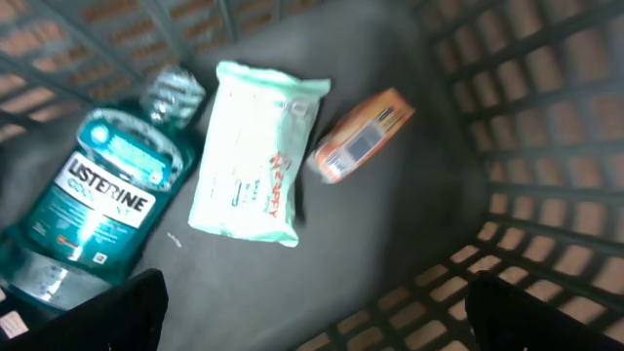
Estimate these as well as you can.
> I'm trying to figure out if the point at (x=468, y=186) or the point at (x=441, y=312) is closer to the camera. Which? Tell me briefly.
The nearer one is the point at (x=441, y=312).
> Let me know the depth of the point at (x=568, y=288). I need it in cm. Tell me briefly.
18.4 centimeters from the camera.
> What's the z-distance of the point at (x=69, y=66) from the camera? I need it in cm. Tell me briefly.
Depth: 17.2 centimeters.
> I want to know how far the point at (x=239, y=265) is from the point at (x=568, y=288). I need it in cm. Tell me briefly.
Close to 22.2 centimeters.
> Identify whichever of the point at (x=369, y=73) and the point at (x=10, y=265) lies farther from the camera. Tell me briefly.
The point at (x=369, y=73) lies farther out.
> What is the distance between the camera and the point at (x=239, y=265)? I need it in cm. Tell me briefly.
I'd say 25.5 centimeters.
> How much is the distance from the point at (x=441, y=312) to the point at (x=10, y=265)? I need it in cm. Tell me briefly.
It comes to 28.1 centimeters.
